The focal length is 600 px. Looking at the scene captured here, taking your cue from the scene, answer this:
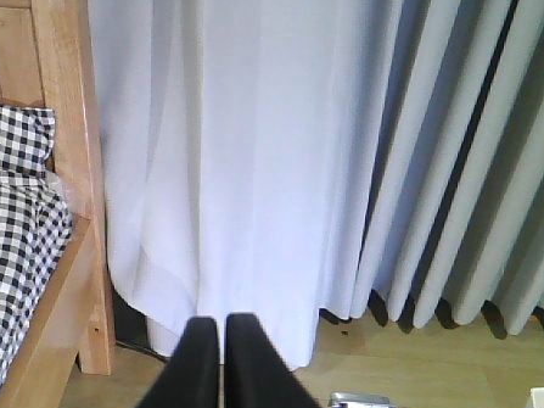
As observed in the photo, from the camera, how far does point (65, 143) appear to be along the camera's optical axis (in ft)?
3.034

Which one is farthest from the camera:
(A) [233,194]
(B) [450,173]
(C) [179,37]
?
(B) [450,173]

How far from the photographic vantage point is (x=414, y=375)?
4.404 ft

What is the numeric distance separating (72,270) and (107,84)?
31.5cm

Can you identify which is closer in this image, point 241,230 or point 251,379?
point 251,379

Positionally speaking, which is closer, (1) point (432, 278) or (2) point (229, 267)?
(2) point (229, 267)

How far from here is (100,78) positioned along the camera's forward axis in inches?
38.53

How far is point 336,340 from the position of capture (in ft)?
4.611

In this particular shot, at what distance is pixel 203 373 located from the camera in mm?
92

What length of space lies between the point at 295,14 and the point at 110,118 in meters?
0.351

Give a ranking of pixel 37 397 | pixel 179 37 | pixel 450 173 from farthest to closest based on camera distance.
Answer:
pixel 450 173 > pixel 179 37 > pixel 37 397

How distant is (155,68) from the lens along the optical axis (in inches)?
39.03

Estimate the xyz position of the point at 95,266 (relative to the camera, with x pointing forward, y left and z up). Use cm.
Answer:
(105.6, 31.5, -11.1)

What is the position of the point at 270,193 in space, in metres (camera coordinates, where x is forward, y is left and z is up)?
(1.067, 0.002, 0.019)

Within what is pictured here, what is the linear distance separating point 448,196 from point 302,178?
0.354m

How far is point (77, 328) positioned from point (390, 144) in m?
0.660

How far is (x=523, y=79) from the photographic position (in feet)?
3.607

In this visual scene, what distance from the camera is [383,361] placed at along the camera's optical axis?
1.368 m

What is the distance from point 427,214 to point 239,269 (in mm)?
408

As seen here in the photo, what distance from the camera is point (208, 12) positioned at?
876 mm

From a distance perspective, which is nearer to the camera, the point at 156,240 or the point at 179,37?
the point at 179,37

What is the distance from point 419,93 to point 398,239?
362 millimetres

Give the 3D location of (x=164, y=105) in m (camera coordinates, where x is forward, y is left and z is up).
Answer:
(1.006, 0.180, 0.167)
